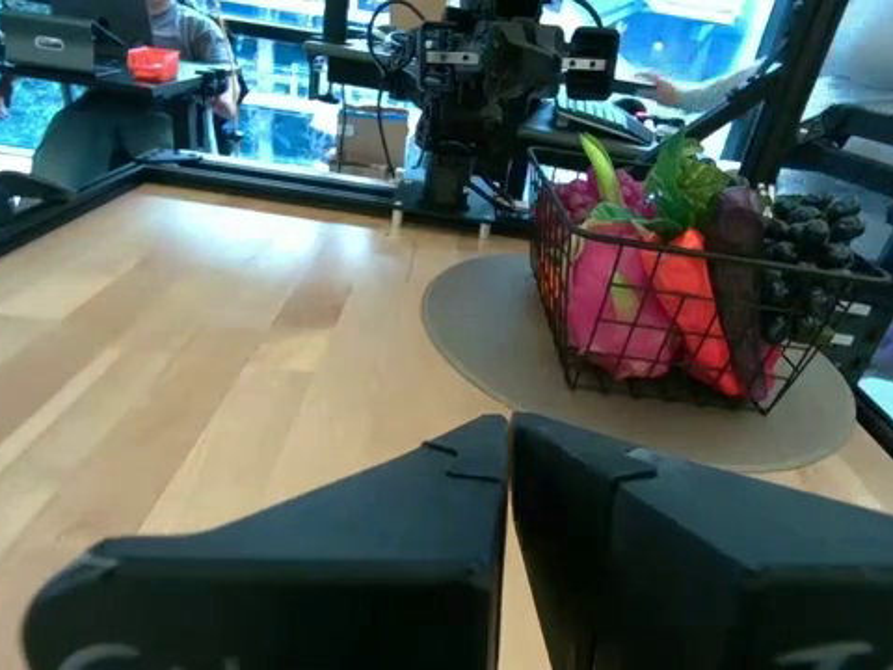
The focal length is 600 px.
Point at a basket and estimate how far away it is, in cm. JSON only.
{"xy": [153, 64], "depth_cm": 176.8}
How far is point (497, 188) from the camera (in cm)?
81.6
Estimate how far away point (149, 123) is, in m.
2.023
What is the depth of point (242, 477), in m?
0.307
